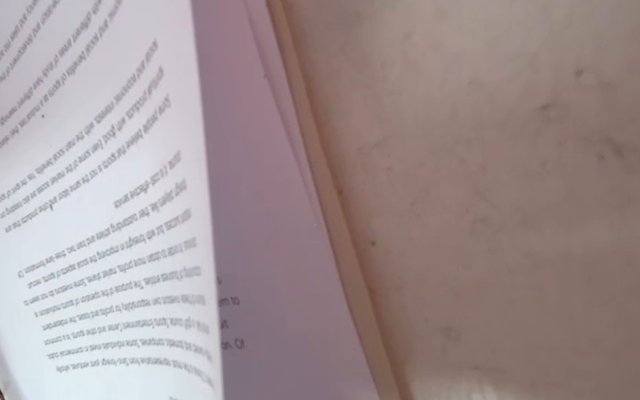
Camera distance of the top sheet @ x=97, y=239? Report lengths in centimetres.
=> 15 centimetres
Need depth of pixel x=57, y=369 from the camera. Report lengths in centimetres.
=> 19 centimetres
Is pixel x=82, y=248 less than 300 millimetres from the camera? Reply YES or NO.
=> YES
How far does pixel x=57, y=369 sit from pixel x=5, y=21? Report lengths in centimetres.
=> 14 centimetres
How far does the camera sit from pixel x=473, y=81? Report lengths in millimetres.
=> 96 millimetres
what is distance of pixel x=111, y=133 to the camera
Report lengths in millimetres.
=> 135 millimetres
